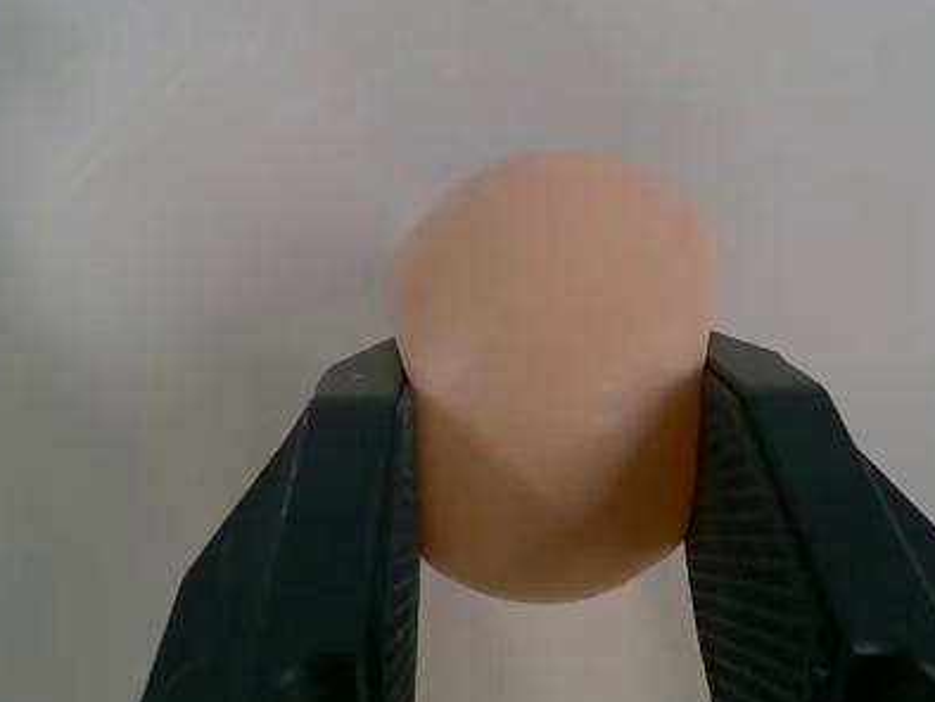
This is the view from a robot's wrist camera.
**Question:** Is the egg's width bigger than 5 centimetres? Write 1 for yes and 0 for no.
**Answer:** 0

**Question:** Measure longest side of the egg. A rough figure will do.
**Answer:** 4 centimetres

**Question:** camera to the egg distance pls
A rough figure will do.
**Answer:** 8 centimetres

